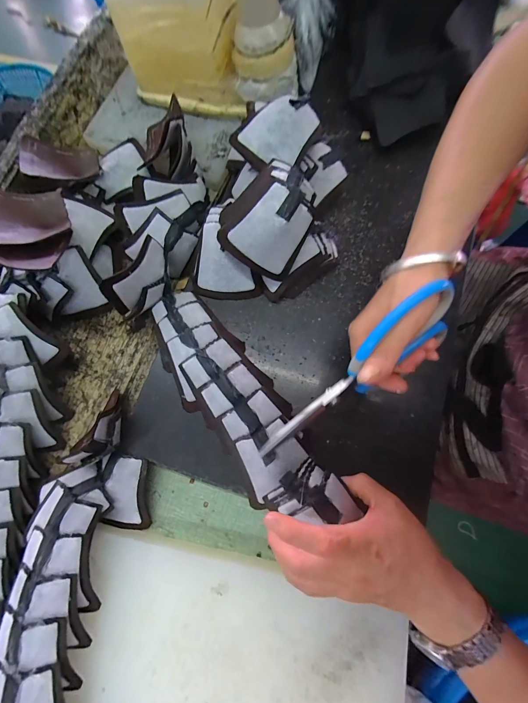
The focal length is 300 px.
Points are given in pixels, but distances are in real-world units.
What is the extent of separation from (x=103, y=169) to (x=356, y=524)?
0.470 m

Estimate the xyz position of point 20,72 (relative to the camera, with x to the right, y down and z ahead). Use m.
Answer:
(-1.094, -1.257, 1.342)

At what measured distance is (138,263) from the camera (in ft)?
0.929

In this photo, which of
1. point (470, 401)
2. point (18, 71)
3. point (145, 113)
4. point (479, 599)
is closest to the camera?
point (479, 599)

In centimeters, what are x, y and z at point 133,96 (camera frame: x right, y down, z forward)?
(-17.8, -35.0, 40.8)

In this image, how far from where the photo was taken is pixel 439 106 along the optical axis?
1.197ft

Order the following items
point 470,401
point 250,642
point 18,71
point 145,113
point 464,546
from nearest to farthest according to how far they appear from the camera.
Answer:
point 250,642 → point 470,401 → point 145,113 → point 464,546 → point 18,71

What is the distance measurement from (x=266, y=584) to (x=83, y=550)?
0.549 ft

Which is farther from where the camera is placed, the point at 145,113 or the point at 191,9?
the point at 145,113

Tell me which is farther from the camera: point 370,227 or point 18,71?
point 18,71

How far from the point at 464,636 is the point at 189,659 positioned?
8.86 inches

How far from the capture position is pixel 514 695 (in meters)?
0.198

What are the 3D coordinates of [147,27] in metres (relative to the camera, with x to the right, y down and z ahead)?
(-0.127, -0.355, 0.326)

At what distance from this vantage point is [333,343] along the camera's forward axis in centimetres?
32.5

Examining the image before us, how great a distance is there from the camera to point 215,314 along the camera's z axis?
336 mm

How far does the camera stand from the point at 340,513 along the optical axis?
0.222 metres

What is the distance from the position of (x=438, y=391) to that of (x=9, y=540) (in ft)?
1.478

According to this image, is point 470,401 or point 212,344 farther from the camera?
point 470,401

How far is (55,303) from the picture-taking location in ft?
1.093

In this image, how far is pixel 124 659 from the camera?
26.6cm

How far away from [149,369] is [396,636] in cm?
35.2

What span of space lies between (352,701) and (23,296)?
0.486 meters

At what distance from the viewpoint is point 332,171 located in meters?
0.324
